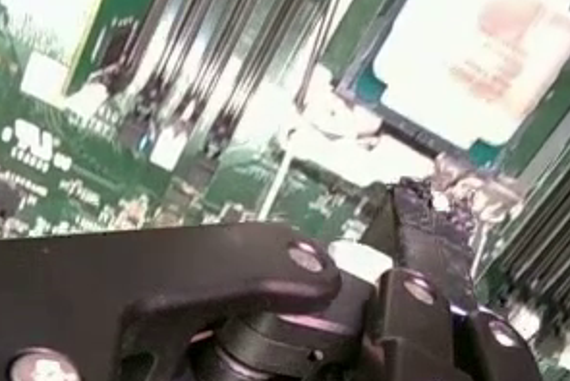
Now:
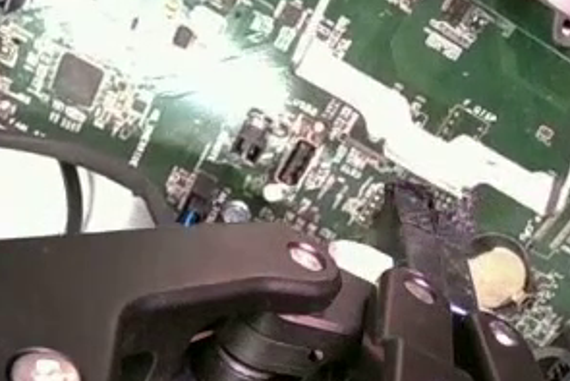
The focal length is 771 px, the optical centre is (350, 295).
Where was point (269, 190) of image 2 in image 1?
hidden
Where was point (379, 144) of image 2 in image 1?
hidden
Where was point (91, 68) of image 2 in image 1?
hidden
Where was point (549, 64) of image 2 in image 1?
hidden
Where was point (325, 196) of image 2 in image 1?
hidden
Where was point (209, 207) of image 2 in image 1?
hidden
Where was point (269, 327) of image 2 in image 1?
moved
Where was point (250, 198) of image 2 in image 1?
hidden
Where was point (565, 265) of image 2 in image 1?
out of view
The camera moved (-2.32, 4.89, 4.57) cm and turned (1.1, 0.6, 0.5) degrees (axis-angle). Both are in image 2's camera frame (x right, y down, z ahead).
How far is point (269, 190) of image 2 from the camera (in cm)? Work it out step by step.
Match in image 1: hidden, so can't triangulate
Estimated depth ~ 19.9 cm
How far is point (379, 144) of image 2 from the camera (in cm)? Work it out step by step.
Match in image 1: hidden, so can't triangulate
Estimated depth ~ 20.1 cm
